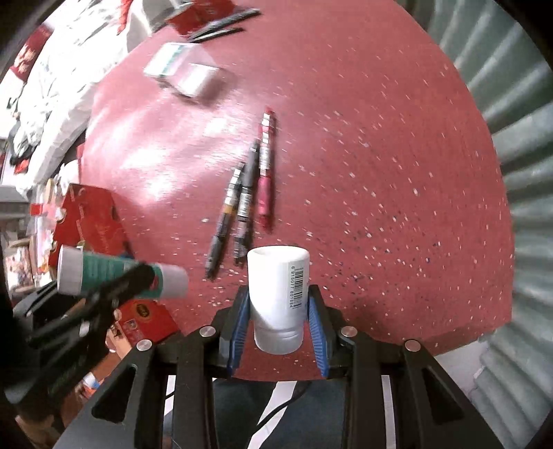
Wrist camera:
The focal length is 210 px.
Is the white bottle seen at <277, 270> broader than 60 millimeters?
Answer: No
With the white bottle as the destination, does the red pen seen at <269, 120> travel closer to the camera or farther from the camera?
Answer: Closer
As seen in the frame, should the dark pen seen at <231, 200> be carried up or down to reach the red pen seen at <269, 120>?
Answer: Up
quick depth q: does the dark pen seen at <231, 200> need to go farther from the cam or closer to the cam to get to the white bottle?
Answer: Closer
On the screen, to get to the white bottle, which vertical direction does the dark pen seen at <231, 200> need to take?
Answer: Down
